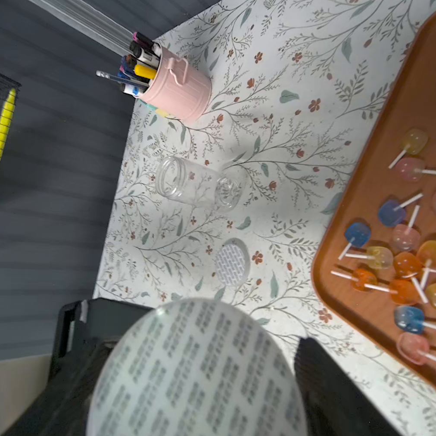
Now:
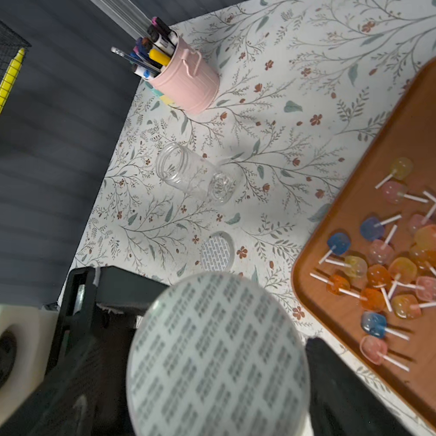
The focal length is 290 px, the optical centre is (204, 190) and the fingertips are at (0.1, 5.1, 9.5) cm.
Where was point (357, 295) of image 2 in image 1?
[386, 289]
